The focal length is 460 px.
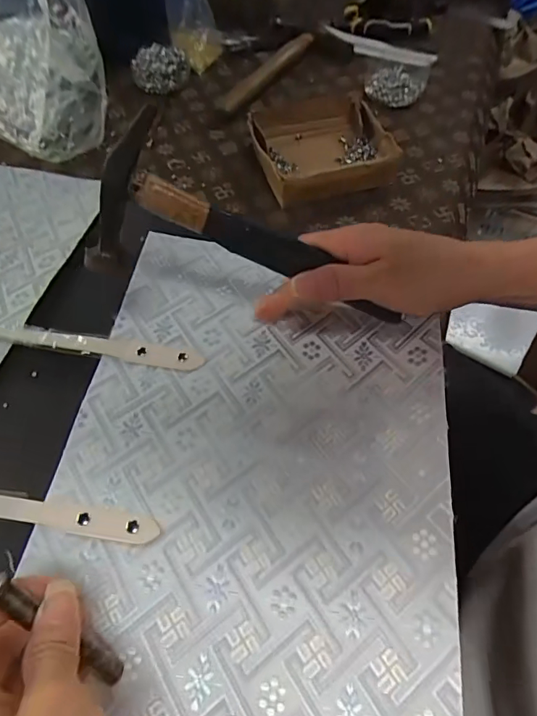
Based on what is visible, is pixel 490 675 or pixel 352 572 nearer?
pixel 352 572

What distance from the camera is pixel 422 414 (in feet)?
1.111

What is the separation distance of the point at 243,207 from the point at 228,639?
390 millimetres

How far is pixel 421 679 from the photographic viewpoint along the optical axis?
25.6cm

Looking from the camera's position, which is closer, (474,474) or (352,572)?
(352,572)

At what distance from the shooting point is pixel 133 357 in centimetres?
37.4

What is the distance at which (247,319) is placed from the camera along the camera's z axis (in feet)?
1.305

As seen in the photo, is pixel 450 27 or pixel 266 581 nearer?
pixel 266 581

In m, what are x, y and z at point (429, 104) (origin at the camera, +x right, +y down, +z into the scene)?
(0.203, -0.319, 0.581)

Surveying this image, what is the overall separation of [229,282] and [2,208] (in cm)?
26.0

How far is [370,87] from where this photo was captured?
588mm

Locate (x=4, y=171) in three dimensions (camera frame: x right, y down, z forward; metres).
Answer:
(-0.295, -0.208, 0.515)

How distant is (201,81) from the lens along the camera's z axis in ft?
2.032

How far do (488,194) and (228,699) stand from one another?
1.098 m

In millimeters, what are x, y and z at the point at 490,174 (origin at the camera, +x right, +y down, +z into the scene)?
(511, -421, 1062)

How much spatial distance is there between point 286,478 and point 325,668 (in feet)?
0.373

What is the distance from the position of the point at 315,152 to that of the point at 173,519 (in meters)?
0.432

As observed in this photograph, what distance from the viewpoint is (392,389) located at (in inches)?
13.96

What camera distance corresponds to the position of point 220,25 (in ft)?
2.157

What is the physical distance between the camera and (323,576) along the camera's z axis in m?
0.292

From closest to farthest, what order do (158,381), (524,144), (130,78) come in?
(158,381) < (130,78) < (524,144)

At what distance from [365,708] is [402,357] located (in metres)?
0.232

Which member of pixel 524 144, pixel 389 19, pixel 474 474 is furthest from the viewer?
pixel 524 144
